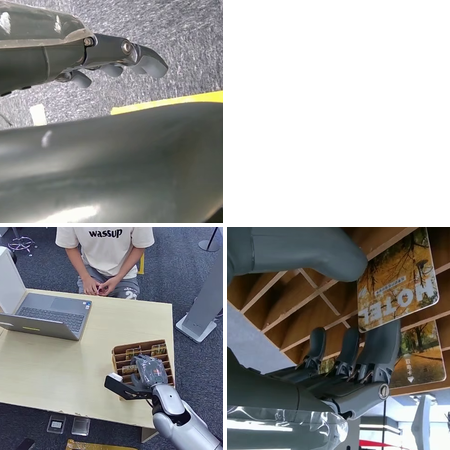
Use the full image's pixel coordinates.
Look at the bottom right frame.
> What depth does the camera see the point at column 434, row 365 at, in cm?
14.1 centimeters
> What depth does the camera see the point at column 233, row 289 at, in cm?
21.0 centimeters
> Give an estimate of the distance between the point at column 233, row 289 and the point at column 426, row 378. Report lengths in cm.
17.8 centimeters
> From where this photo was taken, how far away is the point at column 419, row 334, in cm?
15.0 centimeters
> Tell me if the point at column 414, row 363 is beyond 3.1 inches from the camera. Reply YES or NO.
YES
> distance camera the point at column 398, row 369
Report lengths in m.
0.163 meters
